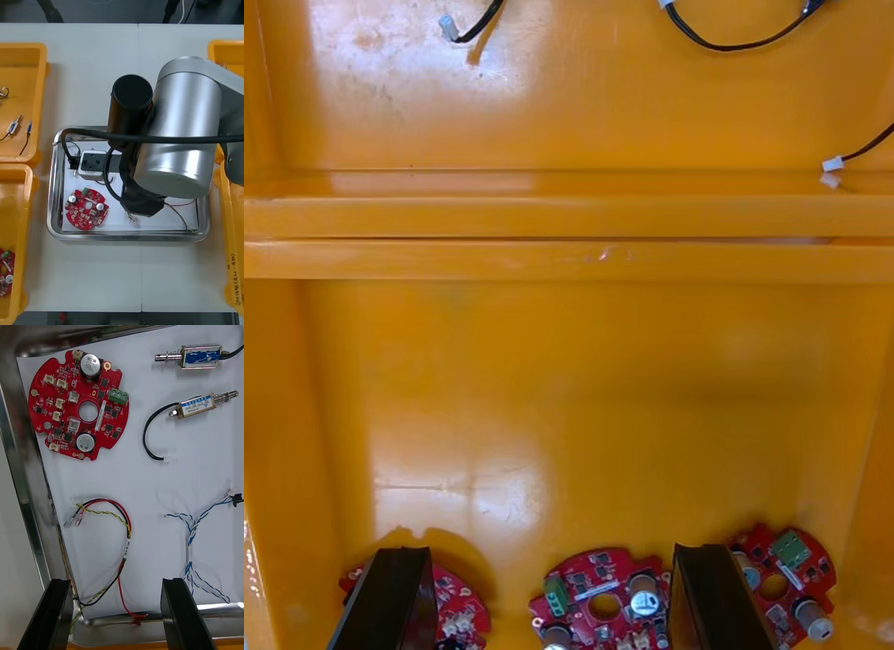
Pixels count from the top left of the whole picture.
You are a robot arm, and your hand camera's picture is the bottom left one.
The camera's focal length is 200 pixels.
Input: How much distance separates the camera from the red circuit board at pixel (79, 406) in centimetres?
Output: Approximately 18.5 cm
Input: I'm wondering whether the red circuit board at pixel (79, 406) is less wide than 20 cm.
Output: Yes
